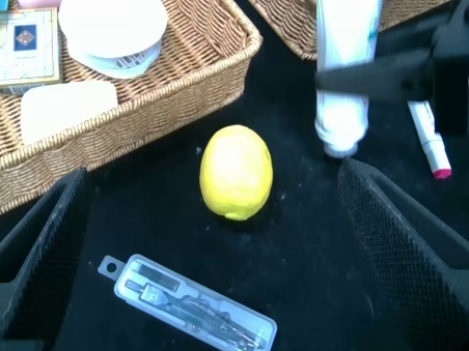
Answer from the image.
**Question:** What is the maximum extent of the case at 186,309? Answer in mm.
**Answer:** Roughly 126 millimeters.

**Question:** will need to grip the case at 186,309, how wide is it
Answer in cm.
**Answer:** I'd say 3.6 centimeters.

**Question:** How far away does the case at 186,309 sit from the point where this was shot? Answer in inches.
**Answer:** The camera is 10.0 inches from the case at 186,309.

